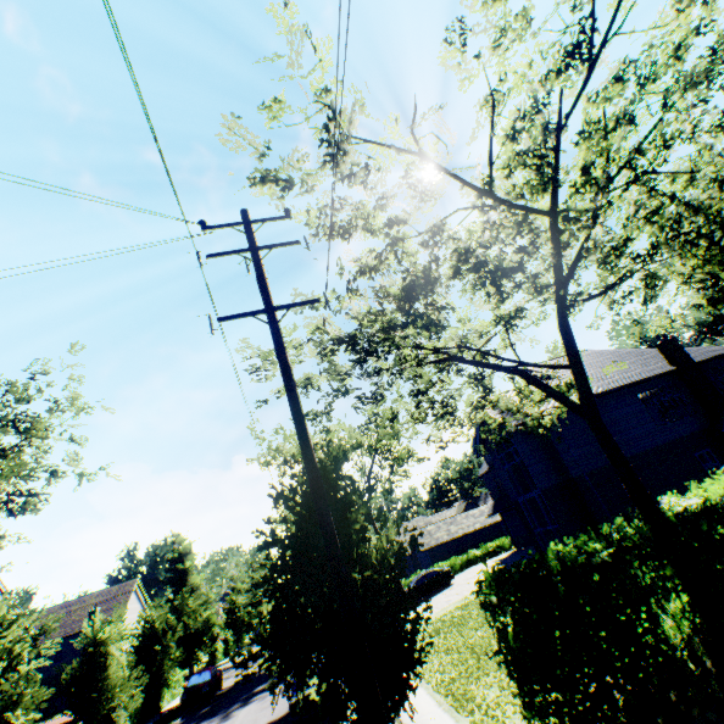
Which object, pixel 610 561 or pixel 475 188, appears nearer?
pixel 610 561

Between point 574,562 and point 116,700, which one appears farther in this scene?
point 116,700

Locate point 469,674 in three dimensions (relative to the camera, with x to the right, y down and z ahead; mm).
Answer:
(3587, 10375, 13236)

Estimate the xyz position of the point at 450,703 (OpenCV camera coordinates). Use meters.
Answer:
(2.57, 9.93, 11.62)

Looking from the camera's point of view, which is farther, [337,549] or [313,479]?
[313,479]

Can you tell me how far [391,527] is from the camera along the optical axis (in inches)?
342

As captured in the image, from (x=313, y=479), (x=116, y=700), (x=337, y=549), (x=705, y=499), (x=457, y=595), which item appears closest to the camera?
(x=337, y=549)

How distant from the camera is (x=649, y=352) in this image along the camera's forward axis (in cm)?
2583

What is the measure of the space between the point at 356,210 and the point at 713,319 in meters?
76.4

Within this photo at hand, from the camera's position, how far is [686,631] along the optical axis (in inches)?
360

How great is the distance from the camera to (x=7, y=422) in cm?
1845

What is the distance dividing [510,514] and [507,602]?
31.6m

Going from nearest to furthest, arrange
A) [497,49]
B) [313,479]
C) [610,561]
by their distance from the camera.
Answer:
[313,479] < [497,49] < [610,561]

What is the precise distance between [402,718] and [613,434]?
1608cm

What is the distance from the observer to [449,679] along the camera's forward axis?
44.7 ft

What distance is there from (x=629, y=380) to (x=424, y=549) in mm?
32867

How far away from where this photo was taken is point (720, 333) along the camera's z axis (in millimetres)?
62885

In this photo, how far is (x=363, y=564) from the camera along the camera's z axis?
7931 millimetres

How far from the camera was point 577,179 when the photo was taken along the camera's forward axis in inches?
405

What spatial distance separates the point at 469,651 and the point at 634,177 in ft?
55.8

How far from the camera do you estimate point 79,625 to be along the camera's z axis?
49085mm

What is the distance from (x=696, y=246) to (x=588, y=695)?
6405 centimetres

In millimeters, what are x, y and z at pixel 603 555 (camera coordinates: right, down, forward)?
(4768, 3797, 7744)
